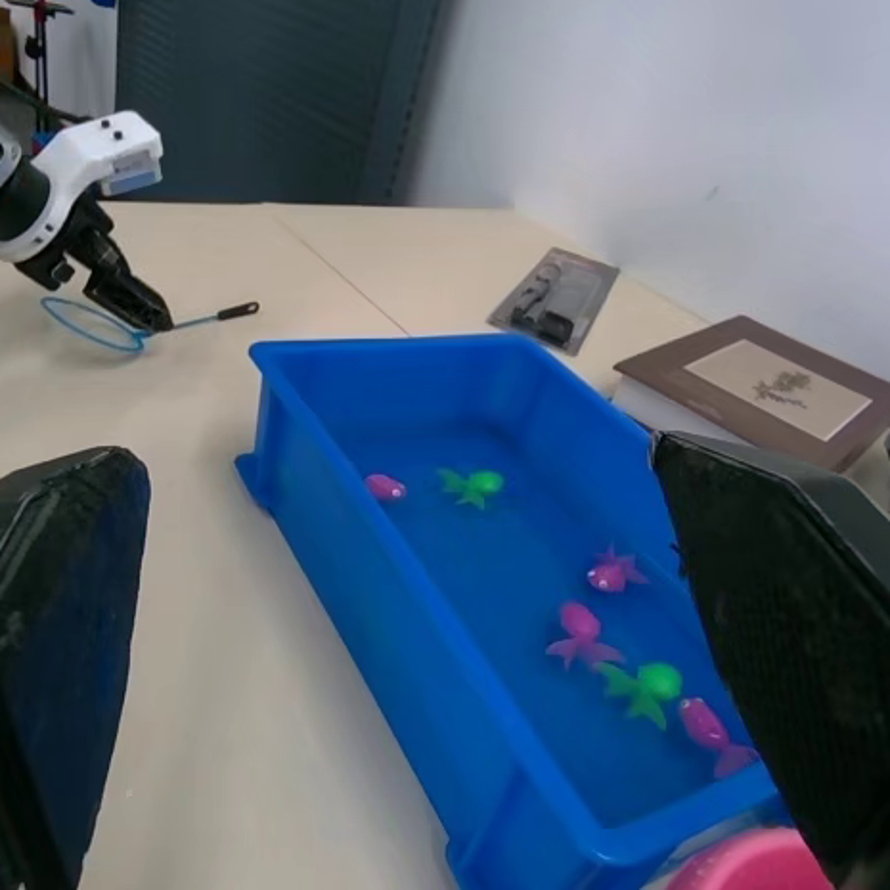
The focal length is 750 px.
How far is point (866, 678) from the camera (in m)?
0.06
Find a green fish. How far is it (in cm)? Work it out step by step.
Position in the image: (657, 684)
Edges: (595, 671), (672, 700)
Size in pixels = sqrt((672 - 595)**2 + (700 - 671)**2) = 82 px
Physical size ~ 3.5 cm
Distance from the camera = focal length * physical size / size in pixels = 750 * 3.5 / 82 = 32.0 cm
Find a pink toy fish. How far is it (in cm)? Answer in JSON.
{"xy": [580, 623], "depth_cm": 36.1}
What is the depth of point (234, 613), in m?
0.34
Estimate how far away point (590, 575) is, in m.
0.39
